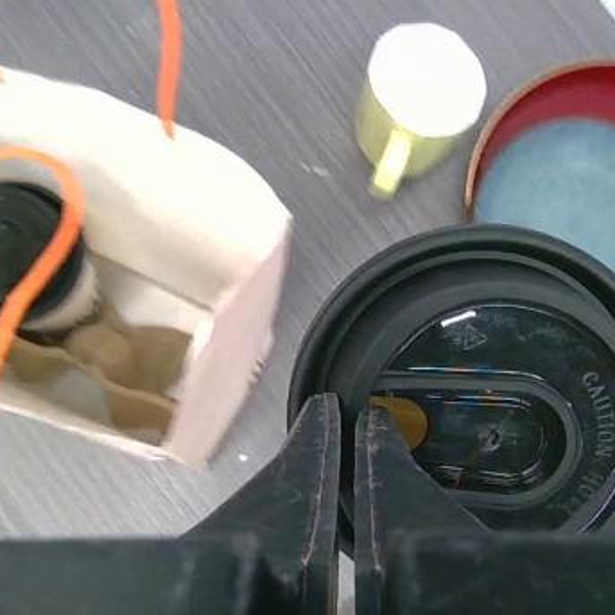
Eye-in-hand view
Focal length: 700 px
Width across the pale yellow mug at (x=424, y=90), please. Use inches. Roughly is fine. 4in
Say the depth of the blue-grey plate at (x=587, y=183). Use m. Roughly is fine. 0.60m
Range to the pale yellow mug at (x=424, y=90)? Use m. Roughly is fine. 0.49m
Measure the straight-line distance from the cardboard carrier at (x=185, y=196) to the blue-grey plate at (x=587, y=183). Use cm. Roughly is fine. 38cm
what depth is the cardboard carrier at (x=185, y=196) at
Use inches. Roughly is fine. 14in
